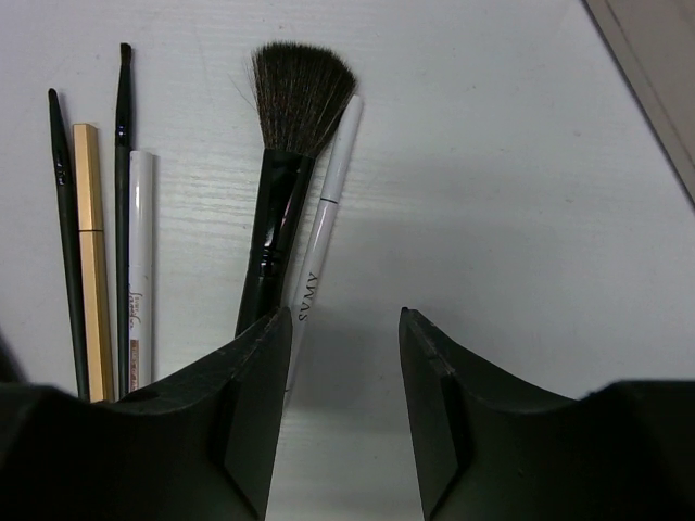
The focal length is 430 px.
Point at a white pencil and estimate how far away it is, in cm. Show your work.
Position in the image: (305, 293)
Opposite edges: (292, 342), (356, 95)
Size in pixels = √((356 - 292)² + (342 - 95)²) = 255 px
Real size ≈ 9.6 cm
Distance = focal length × real size / size in pixels = 430 × 9.6 / 255 = 16.2 cm
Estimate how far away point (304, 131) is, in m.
0.153
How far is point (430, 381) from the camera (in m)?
0.096
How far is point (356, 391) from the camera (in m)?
0.165
